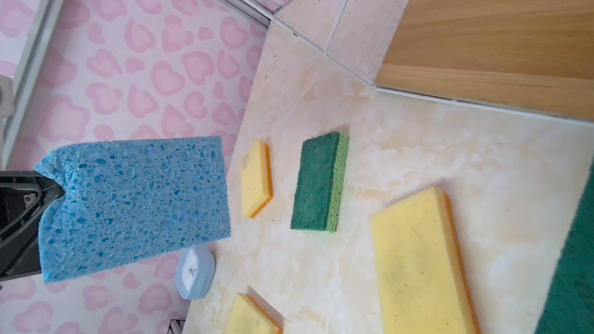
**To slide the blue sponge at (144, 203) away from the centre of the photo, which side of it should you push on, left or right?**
right

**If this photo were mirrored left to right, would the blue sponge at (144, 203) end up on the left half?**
no

